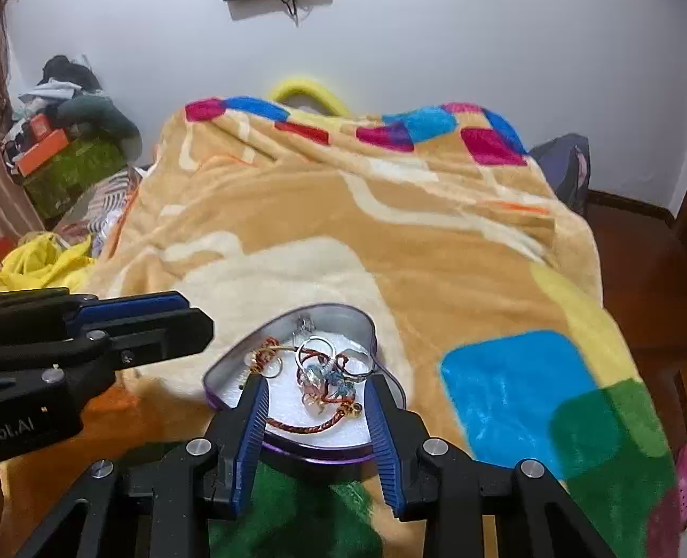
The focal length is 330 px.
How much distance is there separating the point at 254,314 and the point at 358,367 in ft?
0.329

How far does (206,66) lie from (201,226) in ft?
4.246

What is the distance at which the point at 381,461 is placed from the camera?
8.5cm

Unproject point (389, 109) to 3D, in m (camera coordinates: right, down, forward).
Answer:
(0.205, -0.705, 1.234)

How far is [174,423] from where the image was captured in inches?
6.65

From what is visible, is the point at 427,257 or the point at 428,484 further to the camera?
the point at 427,257

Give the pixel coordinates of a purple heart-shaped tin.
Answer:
[354, 318]

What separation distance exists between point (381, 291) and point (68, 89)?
1.829 metres

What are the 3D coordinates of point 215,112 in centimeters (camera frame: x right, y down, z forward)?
(-24.3, -33.6, 56.1)

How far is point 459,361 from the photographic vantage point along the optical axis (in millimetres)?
190

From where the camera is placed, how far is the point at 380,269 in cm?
25.7

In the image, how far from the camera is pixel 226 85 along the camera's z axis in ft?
3.987

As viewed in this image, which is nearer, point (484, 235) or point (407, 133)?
point (484, 235)

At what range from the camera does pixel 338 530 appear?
0.390 feet

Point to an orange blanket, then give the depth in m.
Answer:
(376, 229), 0.283 m

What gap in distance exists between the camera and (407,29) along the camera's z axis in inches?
38.50

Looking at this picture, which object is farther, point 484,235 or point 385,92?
point 385,92

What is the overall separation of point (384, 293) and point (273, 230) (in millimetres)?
119

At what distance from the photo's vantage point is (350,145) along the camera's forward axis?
602mm

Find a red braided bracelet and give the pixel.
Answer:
[308,430]
